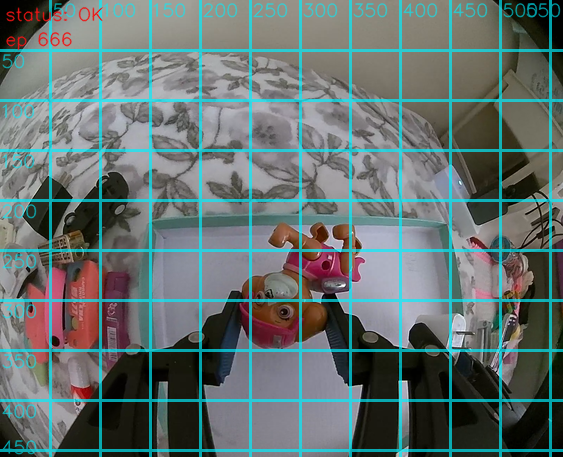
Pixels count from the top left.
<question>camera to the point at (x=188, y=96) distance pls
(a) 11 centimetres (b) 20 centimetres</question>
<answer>b</answer>
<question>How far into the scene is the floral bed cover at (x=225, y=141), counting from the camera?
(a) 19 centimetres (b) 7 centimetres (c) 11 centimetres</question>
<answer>a</answer>
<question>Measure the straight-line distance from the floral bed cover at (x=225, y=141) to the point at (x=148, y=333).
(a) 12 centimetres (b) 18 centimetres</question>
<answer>b</answer>
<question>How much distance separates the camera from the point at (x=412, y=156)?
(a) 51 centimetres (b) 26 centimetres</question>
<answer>b</answer>
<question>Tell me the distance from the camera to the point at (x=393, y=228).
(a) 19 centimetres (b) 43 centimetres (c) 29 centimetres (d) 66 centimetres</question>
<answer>a</answer>
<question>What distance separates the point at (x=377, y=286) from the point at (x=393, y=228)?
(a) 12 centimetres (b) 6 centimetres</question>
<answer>b</answer>
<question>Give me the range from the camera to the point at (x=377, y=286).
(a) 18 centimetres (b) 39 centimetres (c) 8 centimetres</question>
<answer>a</answer>
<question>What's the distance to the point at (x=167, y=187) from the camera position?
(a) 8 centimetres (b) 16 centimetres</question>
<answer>b</answer>
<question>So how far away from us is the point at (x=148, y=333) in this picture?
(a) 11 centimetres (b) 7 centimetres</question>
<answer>a</answer>
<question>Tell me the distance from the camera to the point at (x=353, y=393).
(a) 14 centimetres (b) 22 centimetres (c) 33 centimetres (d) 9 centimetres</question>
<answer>a</answer>
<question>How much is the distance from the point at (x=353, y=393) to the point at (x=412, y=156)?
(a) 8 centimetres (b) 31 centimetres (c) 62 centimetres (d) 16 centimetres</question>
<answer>b</answer>
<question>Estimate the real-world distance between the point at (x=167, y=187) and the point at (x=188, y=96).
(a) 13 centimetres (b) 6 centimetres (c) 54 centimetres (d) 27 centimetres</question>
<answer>a</answer>
